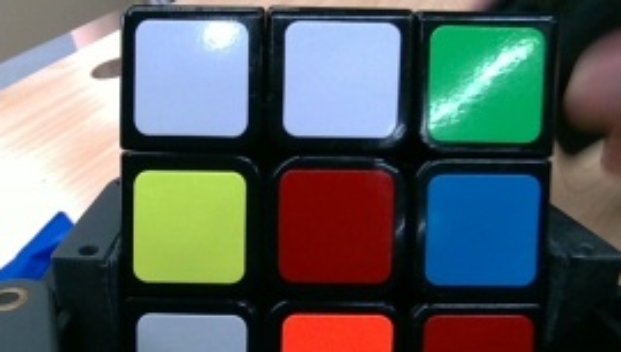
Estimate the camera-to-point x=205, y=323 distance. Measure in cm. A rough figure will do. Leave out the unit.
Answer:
7
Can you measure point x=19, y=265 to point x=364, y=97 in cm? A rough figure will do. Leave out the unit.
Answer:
18
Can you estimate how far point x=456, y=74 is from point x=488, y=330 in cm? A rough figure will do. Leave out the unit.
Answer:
4
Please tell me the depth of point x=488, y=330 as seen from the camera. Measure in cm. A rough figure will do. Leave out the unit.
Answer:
8
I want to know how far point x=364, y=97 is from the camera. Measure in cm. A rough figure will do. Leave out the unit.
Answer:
7
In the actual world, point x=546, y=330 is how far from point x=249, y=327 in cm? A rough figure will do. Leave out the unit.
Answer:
4
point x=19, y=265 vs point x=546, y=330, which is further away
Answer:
point x=19, y=265
